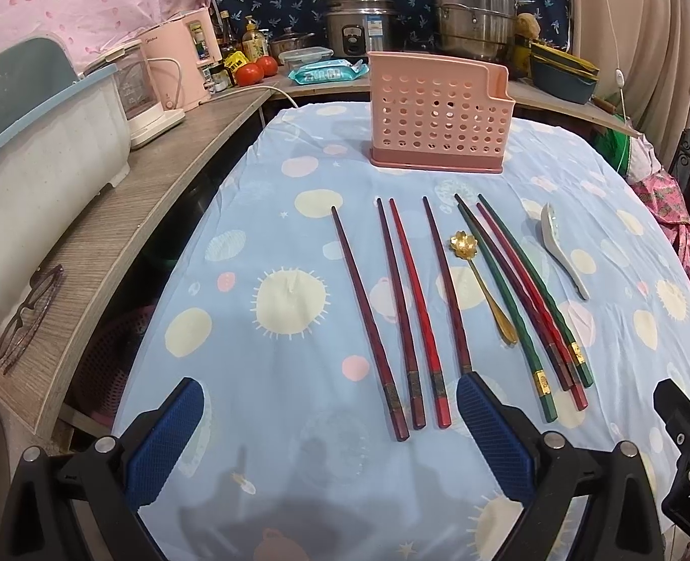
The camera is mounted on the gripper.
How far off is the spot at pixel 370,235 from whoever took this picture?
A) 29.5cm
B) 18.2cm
A)
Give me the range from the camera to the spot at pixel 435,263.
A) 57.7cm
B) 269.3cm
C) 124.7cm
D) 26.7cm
D)
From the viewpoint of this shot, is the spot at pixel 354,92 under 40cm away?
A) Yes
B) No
B)
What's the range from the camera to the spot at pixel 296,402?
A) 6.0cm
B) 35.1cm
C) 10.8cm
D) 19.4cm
D)
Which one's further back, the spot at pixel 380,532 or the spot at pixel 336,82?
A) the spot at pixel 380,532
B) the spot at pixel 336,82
B)
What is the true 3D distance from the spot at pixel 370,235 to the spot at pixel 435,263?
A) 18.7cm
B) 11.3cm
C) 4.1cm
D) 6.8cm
D)
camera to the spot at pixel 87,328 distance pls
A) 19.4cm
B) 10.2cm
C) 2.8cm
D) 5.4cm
A)
